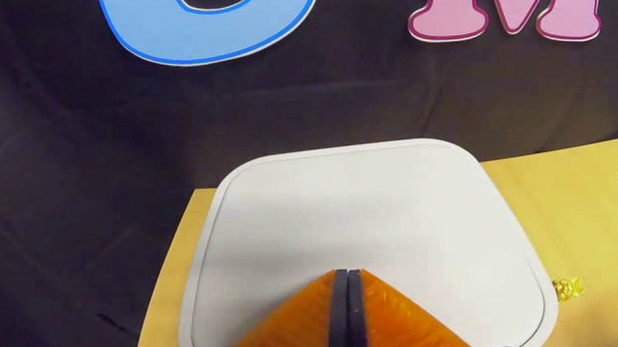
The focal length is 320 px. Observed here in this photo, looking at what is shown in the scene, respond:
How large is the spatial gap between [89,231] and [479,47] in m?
0.86

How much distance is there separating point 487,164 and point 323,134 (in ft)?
1.23

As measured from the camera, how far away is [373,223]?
7.44 inches

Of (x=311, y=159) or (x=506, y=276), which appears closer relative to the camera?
(x=506, y=276)

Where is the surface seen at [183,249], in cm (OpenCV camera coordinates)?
(-24.6, 17.0, 56.6)

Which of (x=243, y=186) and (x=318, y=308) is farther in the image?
(x=243, y=186)

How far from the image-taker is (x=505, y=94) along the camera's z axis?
44.3cm

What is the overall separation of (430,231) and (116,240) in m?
0.74

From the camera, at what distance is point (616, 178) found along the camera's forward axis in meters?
0.46

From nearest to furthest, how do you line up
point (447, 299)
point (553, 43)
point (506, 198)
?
point (447, 299), point (553, 43), point (506, 198)

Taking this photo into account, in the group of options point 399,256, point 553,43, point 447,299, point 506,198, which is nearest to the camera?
point 447,299

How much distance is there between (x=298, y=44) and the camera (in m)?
0.37

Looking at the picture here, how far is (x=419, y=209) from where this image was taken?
18.9cm

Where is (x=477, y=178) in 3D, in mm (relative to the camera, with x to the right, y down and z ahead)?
(118, 6, 199)

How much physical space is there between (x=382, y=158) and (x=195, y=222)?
0.49 metres

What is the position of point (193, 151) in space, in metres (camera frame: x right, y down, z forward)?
(-0.207, -0.040, 0.536)

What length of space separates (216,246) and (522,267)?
7.24 inches

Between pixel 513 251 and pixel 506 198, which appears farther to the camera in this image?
pixel 506 198

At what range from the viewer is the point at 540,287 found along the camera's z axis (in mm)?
127

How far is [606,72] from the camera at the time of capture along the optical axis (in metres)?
0.37

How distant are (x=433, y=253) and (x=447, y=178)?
7.1 centimetres

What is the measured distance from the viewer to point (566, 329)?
0.993 ft

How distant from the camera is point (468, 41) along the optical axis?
364mm
